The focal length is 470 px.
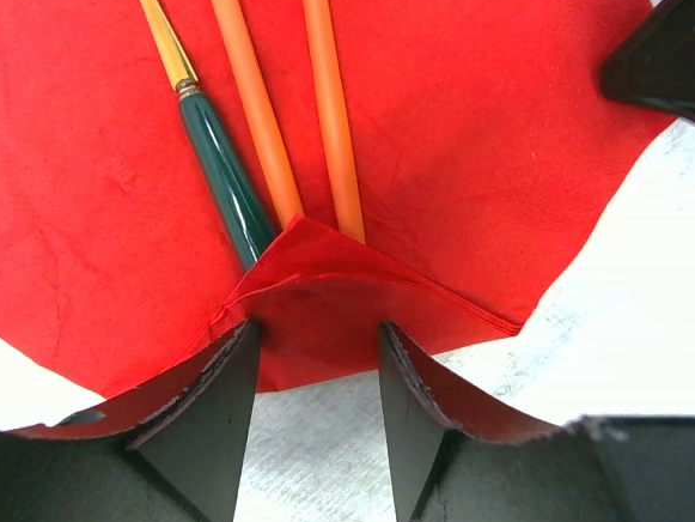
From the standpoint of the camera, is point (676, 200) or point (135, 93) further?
point (676, 200)

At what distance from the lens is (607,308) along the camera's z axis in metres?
0.164

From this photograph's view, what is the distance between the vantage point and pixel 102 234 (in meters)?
0.145

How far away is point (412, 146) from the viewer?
15.1 centimetres

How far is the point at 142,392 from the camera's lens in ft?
0.286

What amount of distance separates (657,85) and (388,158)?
0.257ft

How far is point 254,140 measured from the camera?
5.61 inches

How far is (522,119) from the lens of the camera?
6.03 inches

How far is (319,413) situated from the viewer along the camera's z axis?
160mm

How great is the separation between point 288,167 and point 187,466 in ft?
0.306

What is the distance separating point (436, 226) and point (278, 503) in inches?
4.36

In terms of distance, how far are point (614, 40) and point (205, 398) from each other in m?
0.162

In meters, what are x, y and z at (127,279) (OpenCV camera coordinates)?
(-0.070, 0.006, 0.147)

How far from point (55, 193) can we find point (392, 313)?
110 mm

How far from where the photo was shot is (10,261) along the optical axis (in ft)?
0.471

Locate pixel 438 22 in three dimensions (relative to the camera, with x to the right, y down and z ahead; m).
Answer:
(0.028, -0.073, 0.147)

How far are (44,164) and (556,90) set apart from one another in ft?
0.531

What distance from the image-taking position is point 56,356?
0.148 metres

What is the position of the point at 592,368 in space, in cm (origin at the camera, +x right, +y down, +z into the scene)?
(8.7, 3.8, 16.6)
